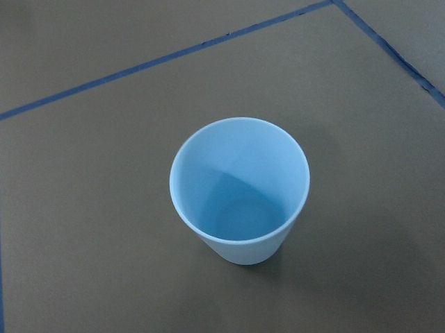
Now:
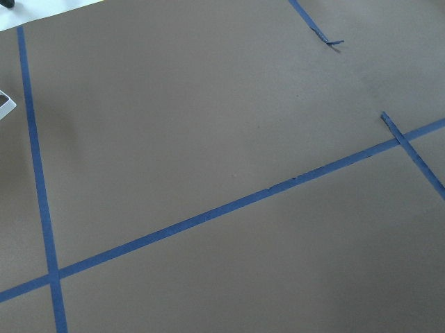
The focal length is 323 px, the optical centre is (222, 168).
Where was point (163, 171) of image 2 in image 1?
[104, 39]
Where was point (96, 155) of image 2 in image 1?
[44, 32]
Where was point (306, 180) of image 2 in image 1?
[238, 35]
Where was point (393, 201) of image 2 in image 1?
[322, 44]
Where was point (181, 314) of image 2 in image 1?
[104, 140]
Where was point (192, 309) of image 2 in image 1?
[115, 135]
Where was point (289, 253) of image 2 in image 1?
[215, 89]
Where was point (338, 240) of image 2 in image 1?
[265, 76]
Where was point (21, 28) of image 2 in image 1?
out of view
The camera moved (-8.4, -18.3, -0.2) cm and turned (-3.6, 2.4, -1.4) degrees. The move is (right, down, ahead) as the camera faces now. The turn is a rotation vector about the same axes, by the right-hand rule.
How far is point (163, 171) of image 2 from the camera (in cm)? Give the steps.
Same point in image 1: (104, 39)
Lens distortion: small
Without the rotation = (104, 39) rotated by (3.6, -2.4, 1.4) degrees = (88, 9)
Parallax in y = 9 − 171 = -162 px
Pixels from centre = 9 − 168 = -159 px
Depth = (focal length × move down − pixels from centre × move ahead) ÷ parallax = (323 × (-18.3) − (-159) × (-0.2)) ÷ (-162) = (-5910.9 − 31.8) ÷ (-162) = -5942.7 ÷ (-162) = 36.7 cm
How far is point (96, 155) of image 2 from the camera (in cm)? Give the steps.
Same point in image 1: (44, 32)
Lens distortion: small
Without the rotation = (44, 32) rotated by (3.6, -2.4, 1.4) degrees = (24, -1)
Parallax in y = -1 − 155 = -156 px
Pixels from centre = -1 − 168 = -169 px
Depth = (focal length × move down − pixels from centre × move ahead) ÷ parallax = (323 × (-18.3) − (-169) × (-0.2)) ÷ (-156) = (-5910.9 − 33.8) ÷ (-156) = -5944.7 ÷ (-156) = 38.1 cm
